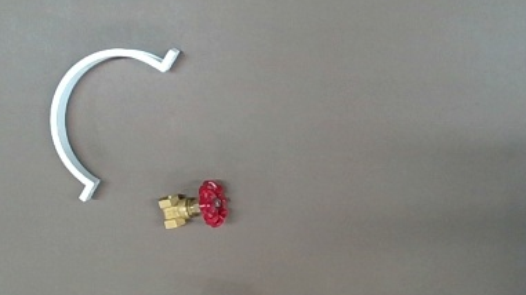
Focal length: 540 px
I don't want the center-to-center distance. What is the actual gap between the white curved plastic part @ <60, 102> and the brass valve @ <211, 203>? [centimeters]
7.0 cm
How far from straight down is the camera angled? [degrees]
7°
